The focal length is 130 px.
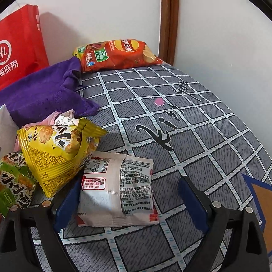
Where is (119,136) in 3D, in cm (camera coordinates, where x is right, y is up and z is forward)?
(-1.9, -0.1, 14.0)

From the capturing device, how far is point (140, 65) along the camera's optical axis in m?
0.288

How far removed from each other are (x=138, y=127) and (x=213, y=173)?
9.8cm

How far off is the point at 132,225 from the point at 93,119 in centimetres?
13.0

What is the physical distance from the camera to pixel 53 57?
0.339 m

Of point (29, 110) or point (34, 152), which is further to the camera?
point (29, 110)

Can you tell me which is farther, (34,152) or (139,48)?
(139,48)

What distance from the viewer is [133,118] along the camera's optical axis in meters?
0.160

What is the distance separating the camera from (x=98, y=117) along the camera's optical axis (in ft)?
0.529

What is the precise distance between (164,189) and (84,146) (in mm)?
75

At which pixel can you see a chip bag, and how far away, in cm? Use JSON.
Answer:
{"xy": [116, 54], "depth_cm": 25.7}

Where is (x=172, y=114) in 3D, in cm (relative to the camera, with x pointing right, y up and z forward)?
(4.9, 3.0, 16.9)

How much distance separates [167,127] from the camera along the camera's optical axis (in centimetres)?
15.2

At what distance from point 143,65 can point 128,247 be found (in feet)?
1.129

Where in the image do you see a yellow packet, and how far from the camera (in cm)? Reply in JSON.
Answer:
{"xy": [56, 151], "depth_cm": 6.7}

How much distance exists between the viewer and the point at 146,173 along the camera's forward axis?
10.0 centimetres

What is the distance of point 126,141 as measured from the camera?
13.6 cm

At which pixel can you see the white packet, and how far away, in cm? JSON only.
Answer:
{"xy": [116, 188], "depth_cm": 8.7}

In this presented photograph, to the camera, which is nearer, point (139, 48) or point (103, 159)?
point (103, 159)

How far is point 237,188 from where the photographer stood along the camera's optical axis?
9.8cm
